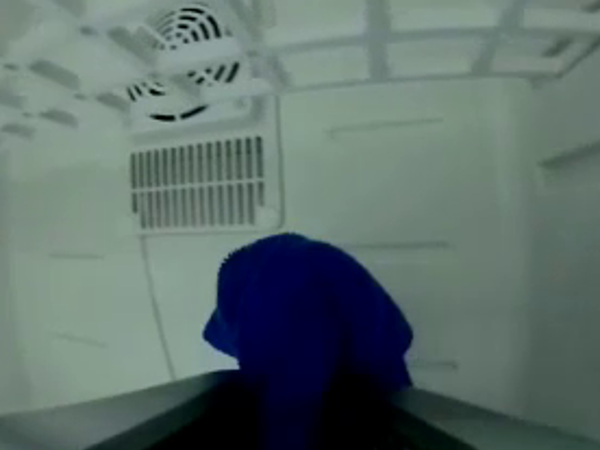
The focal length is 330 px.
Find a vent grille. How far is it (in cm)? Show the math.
Location: (207, 183)
Endpoints: (195, 145), (203, 229)
Apparent span = √((203 − 195)² + (229 − 145)²) = 84 px
Real span ≈ 4.9 cm
Depth = focal length × real span ÷ apparent span = 330 × 4.9 ÷ 84 = 19.3 cm
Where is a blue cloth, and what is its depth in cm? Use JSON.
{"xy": [303, 320], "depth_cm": 8.9}
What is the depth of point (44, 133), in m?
0.208
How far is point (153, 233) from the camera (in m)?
0.188
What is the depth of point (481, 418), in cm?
6.4
